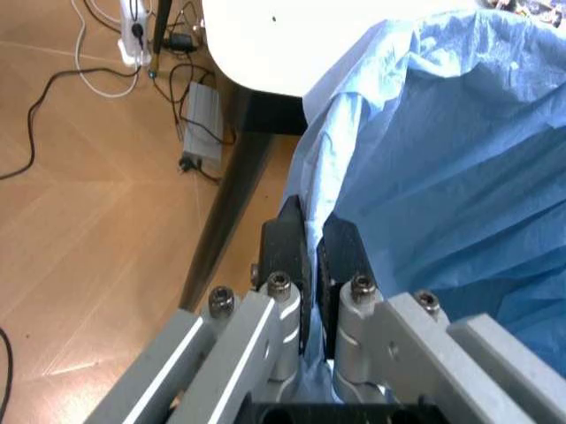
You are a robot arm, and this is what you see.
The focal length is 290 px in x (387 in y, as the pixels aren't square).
pixel [299, 38] z-depth ... 20.0cm
the blue bag at pixel [441, 167] observed depth ... 19.2cm
pixel [173, 149] / pixel [155, 148] distance ... 6.2cm
